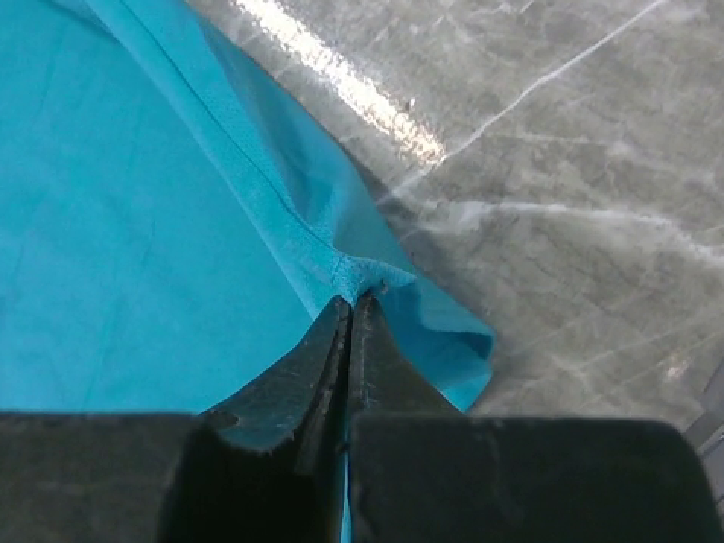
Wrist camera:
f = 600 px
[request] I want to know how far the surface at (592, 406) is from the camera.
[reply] ~24.6 cm
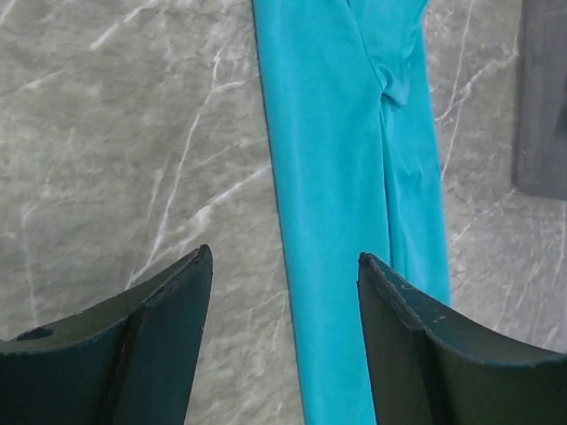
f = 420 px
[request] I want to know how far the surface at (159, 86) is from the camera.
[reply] ~29.0 cm
